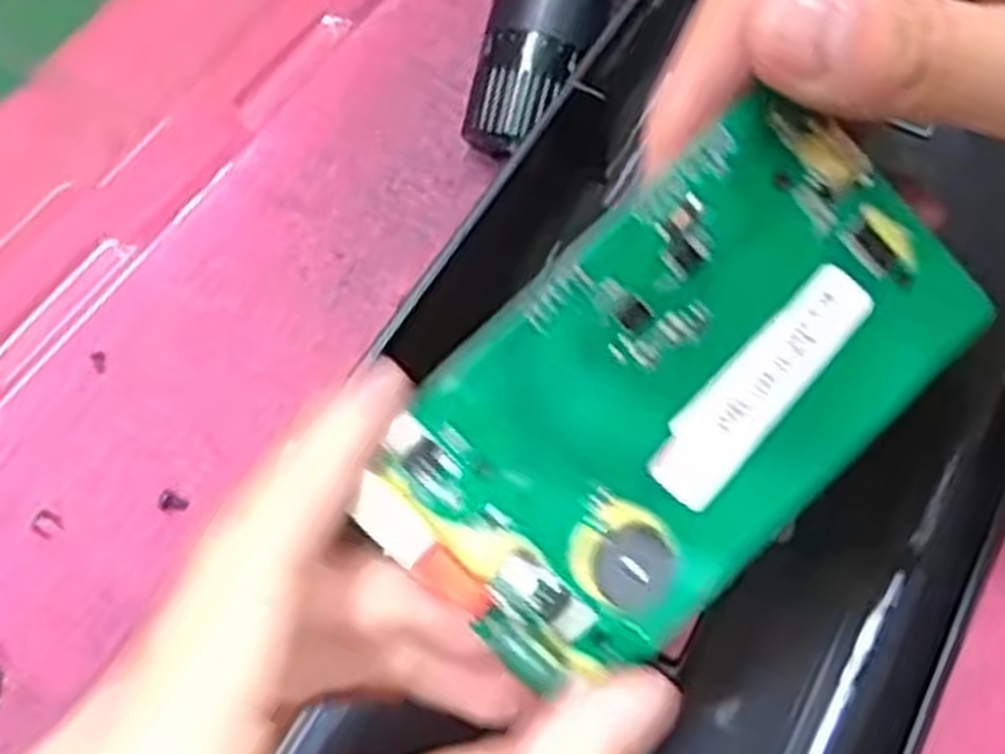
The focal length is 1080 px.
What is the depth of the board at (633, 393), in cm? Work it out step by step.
Edge pixels: (457, 604), (884, 177)
Real size ≈ 10.5 cm
Apparent size = √((884 - 457)² + (604 - 177)²) = 604 px
Depth = focal length · real size / apparent size = 1080 · 10.5 / 604 = 18.8 cm
